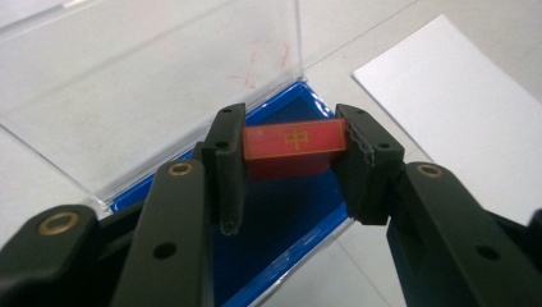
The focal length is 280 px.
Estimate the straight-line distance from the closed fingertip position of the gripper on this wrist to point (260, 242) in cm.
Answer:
6.1

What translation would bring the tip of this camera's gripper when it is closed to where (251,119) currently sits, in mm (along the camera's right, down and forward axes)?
(-16, -15, 55)

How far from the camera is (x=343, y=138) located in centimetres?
10.0

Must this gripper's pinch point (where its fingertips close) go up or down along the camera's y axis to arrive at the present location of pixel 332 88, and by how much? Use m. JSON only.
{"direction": "up", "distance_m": 0.041}

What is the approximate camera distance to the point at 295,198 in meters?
0.151

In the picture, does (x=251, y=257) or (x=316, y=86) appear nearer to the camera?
(x=251, y=257)

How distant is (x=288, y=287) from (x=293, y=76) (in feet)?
0.445

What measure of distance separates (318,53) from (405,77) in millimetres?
67

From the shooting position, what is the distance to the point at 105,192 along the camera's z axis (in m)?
0.157

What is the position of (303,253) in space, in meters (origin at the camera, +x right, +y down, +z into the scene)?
(0.016, 0.051, 0.140)

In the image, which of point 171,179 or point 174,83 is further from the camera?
point 174,83

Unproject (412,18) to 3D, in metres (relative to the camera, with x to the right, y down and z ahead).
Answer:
(0.117, -0.112, 0.229)

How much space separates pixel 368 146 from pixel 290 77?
0.126 m

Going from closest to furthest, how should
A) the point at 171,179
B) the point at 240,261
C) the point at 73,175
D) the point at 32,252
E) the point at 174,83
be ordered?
the point at 32,252 < the point at 171,179 < the point at 240,261 < the point at 73,175 < the point at 174,83

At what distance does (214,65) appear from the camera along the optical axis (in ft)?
0.636

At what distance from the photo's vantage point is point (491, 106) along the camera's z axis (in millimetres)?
204

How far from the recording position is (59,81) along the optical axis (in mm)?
178

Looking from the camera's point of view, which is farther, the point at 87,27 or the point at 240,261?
the point at 87,27

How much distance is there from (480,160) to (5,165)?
0.966 ft

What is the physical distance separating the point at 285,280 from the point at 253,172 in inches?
3.00

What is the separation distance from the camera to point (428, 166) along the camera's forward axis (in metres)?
0.080

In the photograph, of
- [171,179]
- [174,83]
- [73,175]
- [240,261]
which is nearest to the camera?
[171,179]

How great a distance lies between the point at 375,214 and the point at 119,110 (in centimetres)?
16.3

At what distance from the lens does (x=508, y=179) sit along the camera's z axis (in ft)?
0.603

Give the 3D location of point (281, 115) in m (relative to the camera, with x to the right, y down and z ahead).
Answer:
(0.006, -0.023, 0.168)

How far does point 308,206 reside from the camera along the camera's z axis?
0.493 ft

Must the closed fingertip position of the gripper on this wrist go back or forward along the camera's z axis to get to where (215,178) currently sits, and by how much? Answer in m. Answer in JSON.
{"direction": "back", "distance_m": 0.024}
